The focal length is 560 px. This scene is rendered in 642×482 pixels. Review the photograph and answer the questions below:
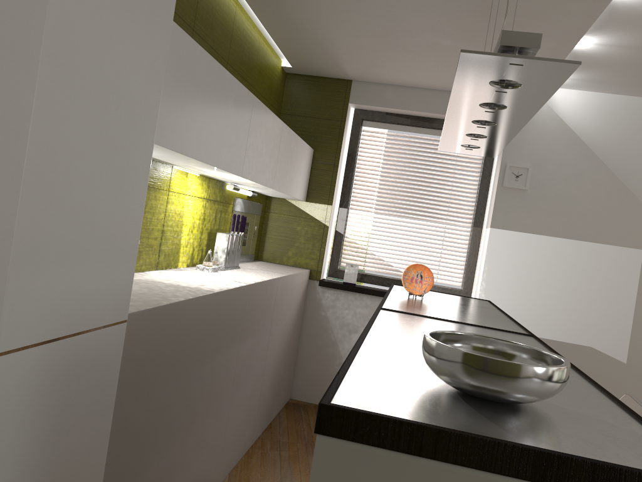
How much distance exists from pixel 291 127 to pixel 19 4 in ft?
11.9

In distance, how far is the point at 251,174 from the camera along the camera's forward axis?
3.05m

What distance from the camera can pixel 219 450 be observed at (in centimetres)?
286

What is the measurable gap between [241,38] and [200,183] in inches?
39.4

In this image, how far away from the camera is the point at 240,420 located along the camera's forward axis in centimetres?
317

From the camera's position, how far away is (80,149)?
1.32 metres

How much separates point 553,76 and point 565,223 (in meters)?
2.77

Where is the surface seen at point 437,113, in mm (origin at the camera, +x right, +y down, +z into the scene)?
(931, -1011, 4429)

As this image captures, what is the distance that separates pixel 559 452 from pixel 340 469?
361 mm

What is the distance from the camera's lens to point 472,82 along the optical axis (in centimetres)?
184

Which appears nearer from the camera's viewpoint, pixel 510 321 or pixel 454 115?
pixel 454 115

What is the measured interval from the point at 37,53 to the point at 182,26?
67.9 inches

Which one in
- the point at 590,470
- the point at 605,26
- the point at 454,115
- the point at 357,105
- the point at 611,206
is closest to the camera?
the point at 590,470

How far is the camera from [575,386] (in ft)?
4.73

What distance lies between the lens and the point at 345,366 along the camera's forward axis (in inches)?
49.2

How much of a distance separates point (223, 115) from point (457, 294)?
2.74 m

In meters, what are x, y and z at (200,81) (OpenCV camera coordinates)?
(-0.48, -0.64, 2.22)

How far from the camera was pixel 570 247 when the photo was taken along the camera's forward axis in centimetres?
415

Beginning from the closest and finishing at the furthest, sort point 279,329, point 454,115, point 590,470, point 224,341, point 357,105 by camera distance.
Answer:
point 590,470
point 454,115
point 224,341
point 279,329
point 357,105

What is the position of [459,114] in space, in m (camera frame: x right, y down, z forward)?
(0.57, -0.52, 2.29)

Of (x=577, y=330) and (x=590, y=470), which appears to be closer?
(x=590, y=470)

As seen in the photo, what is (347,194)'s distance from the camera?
470 cm

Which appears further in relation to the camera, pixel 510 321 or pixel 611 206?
pixel 611 206
